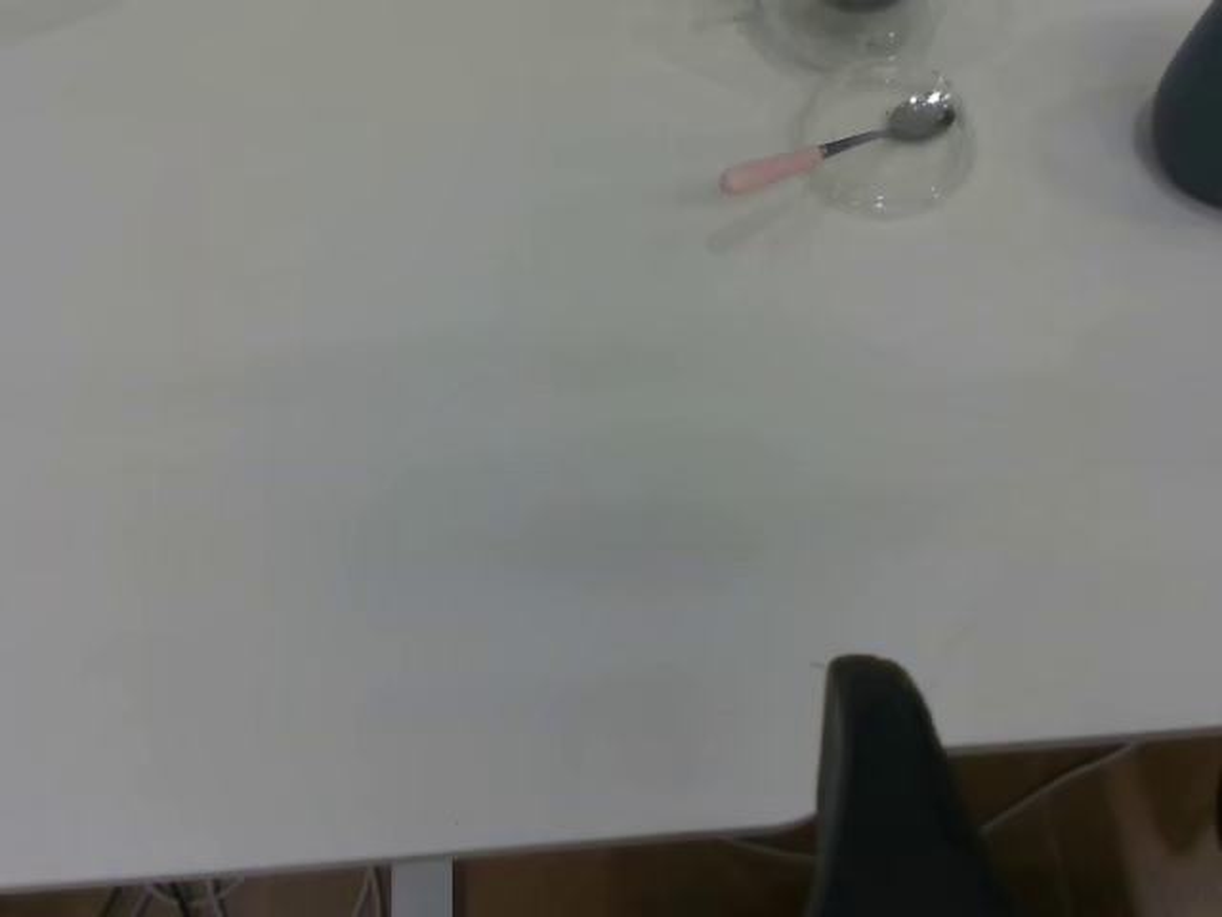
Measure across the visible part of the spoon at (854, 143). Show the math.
Real size ≈ 12.5 cm
Endpoints: (728, 194), (951, 105)
Size in the image = sqrt((951 - 728)^2 + (194 - 105)^2) = 240 px
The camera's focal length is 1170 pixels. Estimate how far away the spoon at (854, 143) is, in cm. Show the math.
Depth = focal length * real size / size in the image = 1170 * 12.5 / 240 = 60.9 cm
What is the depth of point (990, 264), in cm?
54.9
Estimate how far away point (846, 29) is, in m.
0.61
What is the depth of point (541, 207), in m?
0.57
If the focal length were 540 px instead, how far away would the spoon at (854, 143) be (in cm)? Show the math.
Depth = focal length * real size / size in the image = 540 * 12.5 / 240 = 28.1 cm
